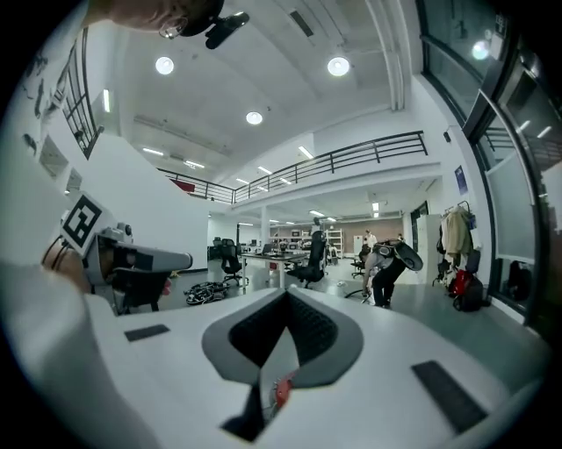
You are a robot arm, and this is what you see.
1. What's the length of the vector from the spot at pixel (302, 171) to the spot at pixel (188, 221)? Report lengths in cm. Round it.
403 cm
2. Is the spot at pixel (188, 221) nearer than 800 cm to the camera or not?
Yes
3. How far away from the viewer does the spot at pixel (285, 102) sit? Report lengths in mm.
3633 mm
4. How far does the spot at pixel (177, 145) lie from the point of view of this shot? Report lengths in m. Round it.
5.22 m
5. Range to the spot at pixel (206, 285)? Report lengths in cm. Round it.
226 cm
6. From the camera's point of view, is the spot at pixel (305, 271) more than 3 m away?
No
